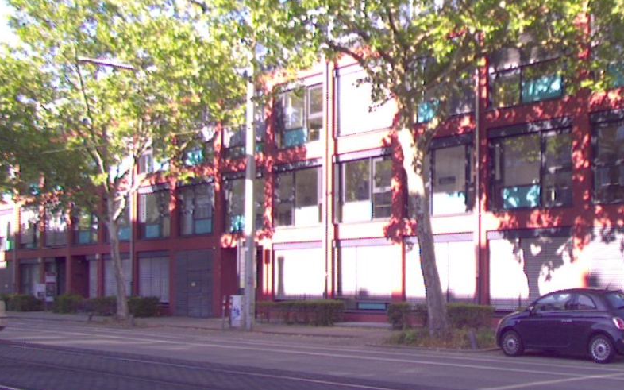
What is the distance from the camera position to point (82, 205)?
38389 millimetres

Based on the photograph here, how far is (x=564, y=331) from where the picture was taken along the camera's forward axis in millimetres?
15631

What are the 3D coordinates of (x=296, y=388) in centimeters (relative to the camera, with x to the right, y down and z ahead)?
(-20, 251, 1054)

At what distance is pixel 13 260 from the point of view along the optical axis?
176ft

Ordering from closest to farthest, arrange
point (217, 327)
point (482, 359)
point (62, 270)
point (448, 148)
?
point (482, 359) < point (448, 148) < point (217, 327) < point (62, 270)

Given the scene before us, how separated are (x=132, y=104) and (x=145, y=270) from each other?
40.6ft

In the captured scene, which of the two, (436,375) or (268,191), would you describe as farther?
(268,191)

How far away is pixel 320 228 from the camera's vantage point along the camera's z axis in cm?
3087

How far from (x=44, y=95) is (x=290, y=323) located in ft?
40.4

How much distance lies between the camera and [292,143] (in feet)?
109

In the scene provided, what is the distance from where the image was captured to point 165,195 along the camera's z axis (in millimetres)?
40517

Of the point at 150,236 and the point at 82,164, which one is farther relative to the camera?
the point at 150,236

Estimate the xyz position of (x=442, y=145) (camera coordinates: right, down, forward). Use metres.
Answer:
(4.38, -1.62, 26.38)

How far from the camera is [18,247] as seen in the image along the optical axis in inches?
2110

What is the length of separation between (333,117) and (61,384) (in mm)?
20486

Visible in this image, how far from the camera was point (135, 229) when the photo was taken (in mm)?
42080

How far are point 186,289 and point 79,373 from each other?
2474 centimetres

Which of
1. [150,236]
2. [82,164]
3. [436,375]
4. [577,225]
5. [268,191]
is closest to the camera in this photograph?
[436,375]

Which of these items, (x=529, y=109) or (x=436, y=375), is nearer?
(x=436, y=375)

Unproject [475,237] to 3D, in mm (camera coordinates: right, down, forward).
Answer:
(5211, 1271, 24832)

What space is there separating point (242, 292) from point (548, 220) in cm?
1402

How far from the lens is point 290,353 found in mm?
19738

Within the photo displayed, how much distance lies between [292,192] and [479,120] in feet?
50.2
